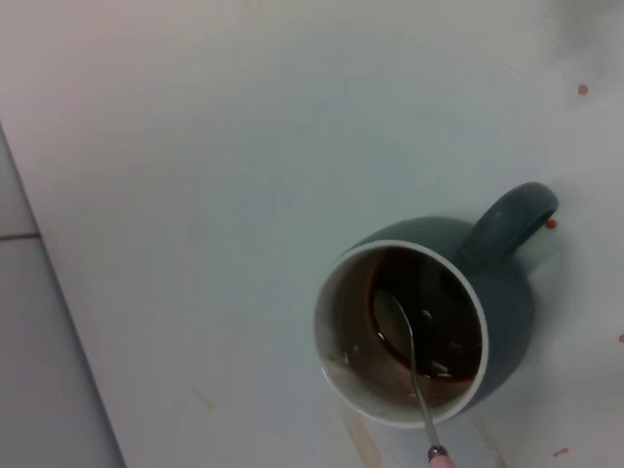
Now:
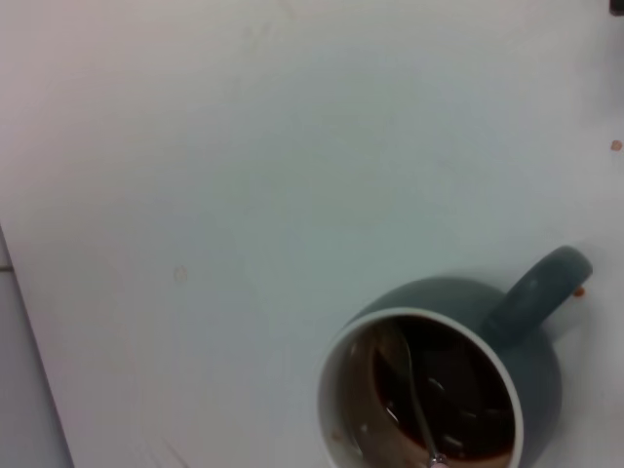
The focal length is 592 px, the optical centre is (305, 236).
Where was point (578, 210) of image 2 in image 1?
[549, 151]
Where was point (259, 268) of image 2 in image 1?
[264, 217]
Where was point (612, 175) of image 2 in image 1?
[580, 117]
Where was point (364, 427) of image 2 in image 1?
[355, 347]
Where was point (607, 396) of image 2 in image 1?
[576, 318]
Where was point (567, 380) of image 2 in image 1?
[541, 306]
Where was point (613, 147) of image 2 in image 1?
[580, 92]
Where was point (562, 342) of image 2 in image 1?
[537, 274]
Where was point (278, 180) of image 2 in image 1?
[278, 135]
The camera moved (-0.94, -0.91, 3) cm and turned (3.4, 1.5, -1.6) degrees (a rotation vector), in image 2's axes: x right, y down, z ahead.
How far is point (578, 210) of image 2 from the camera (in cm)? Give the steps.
Match in image 1: (549, 151)
Lens distortion: small
With the camera's turn undone = (549, 151) rotated by (-3.4, -1.5, 1.6) degrees = (531, 194)
Disparity in x = 531 - 578 = -47 px
Pixels from centre = 531 - 305 = 226 px
Depth = (focal length · move right - pixels from centre · move ahead) / disparity = (592 · (-0.94) - 226 · 3) / (-47) = (-556.48 - 678) / (-47) = -1234.48 / (-47) = 26.3 cm
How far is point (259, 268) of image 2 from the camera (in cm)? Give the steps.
Match in image 1: (264, 217)
Lens distortion: small
With the camera's turn undone = (264, 217) rotated by (-3.4, -1.5, 1.6) degrees = (248, 251)
Disparity in y = 251 - 268 = -17 px
Pixels from centre = 251 - 236 = 15 px
Depth = (focal length · move down - pixels from centre · move ahead) / disparity = (592 · (-0.91) - 15 · 3) / (-17) = (-538.72 - 45) / (-17) = -583.72 / (-17) = 34.3 cm
